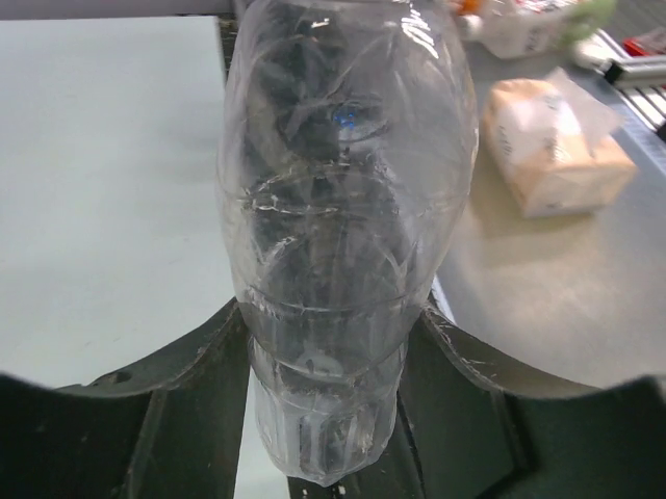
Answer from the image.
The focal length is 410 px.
Q1. So how far away from us is the point at (409,143) in this picture in centimeters? Return JSON.
A1. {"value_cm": 9.1}

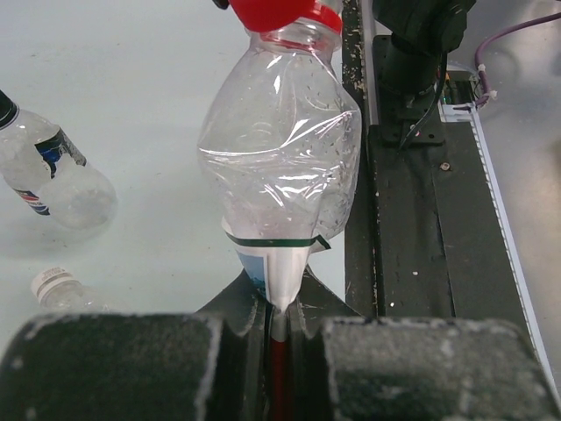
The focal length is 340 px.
Q2. So how far away from us is the point at (35,223) in this picture in centimeters? Return JSON.
A2. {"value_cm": 36.3}

